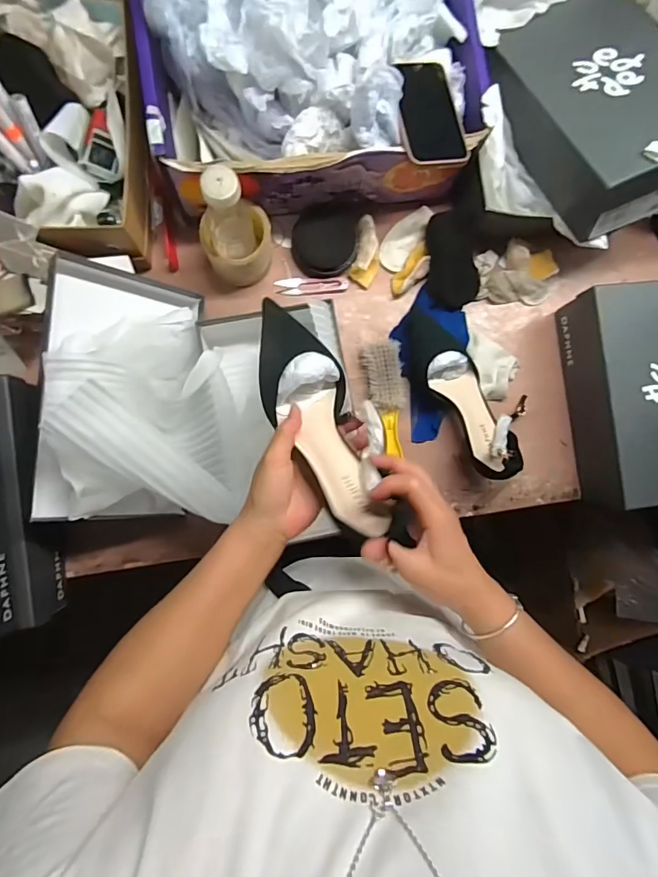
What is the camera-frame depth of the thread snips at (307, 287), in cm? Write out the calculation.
Opposite edges: (273, 286), (349, 285)
True span parallel to the image plane ≈ 11.0 cm
Apparent span = √((349 − 273)² + (286 − 285)²) = 76 px
Focal length ≈ 460 px
Distance = focal length × true span / apparent span = 460 × 11.0 / 76 = 66.6 cm
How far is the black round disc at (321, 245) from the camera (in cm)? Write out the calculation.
Opposite edges: (326, 203), (326, 278)
True span parallel to the image plane ≈ 10.8 cm
Apparent span = 278 − 203 = 75 px
Distance = focal length × true span / apparent span = 460 × 10.8 / 75 = 66.2 cm
